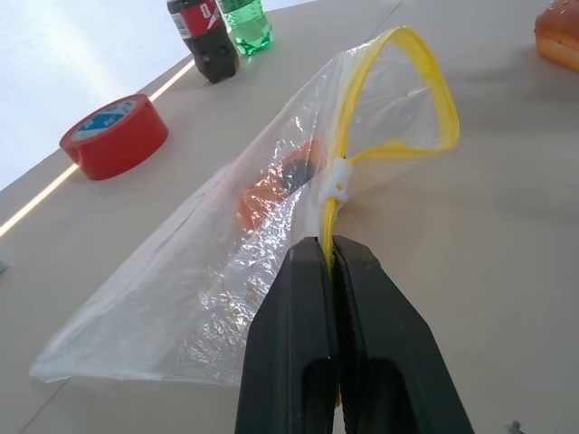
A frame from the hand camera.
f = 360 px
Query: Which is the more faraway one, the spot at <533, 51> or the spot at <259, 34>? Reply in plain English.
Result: The spot at <259, 34>, I'd say.
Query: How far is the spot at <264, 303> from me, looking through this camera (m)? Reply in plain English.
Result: 0.072 m.
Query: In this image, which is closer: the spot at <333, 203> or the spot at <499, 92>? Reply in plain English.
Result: The spot at <333, 203>, it seems.
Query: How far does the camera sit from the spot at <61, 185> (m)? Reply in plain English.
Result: About 0.455 m from the camera.
